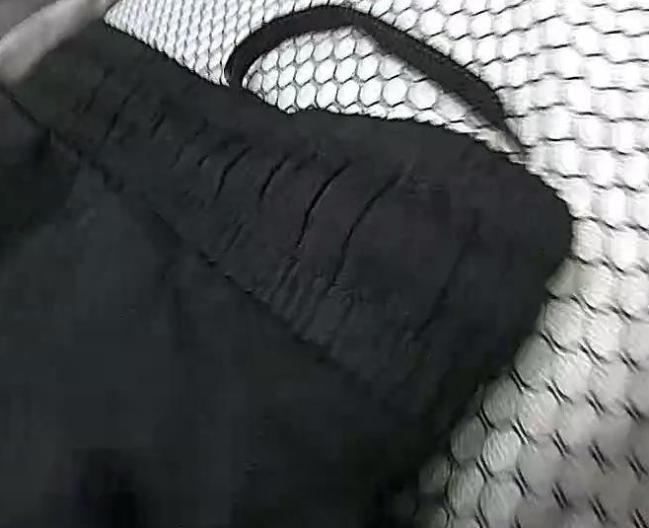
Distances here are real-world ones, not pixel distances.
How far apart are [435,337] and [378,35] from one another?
0.376 feet

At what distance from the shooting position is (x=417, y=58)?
6.88 inches

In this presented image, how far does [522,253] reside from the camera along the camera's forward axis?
0.387ft

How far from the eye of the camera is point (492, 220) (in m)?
0.122

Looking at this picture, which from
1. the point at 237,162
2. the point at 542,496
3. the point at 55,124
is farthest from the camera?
the point at 55,124

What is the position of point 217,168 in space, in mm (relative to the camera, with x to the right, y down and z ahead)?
(-27, -25, 156)

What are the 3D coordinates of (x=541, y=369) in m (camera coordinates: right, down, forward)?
(0.044, 0.020, 0.116)

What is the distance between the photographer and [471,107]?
6.12 inches

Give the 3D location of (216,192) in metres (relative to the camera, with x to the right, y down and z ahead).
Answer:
(-0.027, -0.018, 0.153)

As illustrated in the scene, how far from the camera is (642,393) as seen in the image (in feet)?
0.332

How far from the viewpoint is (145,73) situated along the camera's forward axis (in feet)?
0.617

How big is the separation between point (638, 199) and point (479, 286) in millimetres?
42

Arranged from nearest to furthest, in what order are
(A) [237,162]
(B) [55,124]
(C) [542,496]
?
(C) [542,496]
(A) [237,162]
(B) [55,124]

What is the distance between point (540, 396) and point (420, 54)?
0.352 feet

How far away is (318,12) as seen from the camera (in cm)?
21.7

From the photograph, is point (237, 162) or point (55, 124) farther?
point (55, 124)

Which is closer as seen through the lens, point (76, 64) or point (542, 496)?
point (542, 496)

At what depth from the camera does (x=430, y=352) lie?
117 mm

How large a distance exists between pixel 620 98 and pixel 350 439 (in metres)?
0.101

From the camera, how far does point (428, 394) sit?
0.378 ft

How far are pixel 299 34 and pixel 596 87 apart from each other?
12.2 cm

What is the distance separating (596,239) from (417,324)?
0.043 metres
